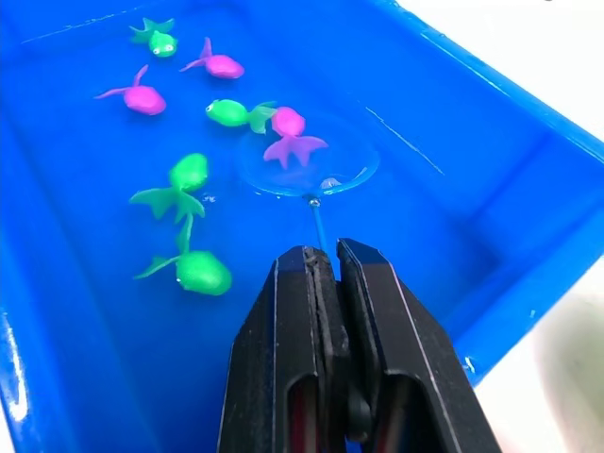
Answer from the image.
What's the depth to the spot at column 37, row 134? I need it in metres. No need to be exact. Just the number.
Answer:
0.20
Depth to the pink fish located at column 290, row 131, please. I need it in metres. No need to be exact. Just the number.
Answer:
0.20
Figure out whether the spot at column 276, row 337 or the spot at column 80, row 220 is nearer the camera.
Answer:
spot at column 276, row 337
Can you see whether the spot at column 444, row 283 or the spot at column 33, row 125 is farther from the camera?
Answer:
spot at column 33, row 125
